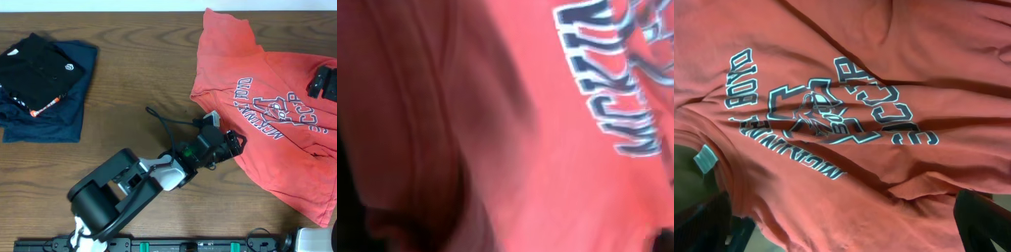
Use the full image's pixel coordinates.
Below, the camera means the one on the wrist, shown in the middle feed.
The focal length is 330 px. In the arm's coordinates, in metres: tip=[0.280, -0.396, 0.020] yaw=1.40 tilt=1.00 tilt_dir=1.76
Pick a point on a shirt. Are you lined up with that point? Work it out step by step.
Shirt: at (541, 150)
Going straight down, the gripper lands at: (487, 231)
Error right in the picture: about 0.048 m
Error up in the picture: about 0.016 m
Picture right, in the arm's axes = (cos(yaw), sin(yaw)) = (cos(1.40), sin(1.40)) = (0.170, 0.985)
Picture up, in the arm's axes = (-sin(yaw), cos(yaw)) = (-0.985, 0.170)
Move = error right * picture right + error up * picture up = 0.048 * (0.170, 0.985) + 0.016 * (-0.985, 0.170) = (-0.008, 0.050) m
Goal = tip + move = (0.280, -0.396) + (-0.008, 0.050) = (0.272, -0.346) m
Length of the move = sqrt((-0.008)^2 + 0.050^2) = 0.051 m
Lined up (within 0.02 m)? 0.051 >= 0.02, so no
